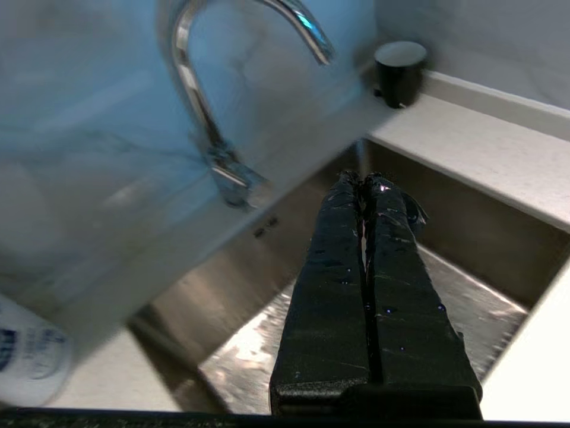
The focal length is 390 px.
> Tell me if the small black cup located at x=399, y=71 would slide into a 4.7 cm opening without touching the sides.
No.
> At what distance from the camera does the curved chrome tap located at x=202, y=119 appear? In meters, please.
0.550 m.
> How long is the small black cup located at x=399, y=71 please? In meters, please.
0.118 m.
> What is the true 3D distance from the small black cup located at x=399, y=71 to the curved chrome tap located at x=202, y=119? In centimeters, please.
35.2 cm.
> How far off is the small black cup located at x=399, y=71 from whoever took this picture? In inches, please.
26.7 in.
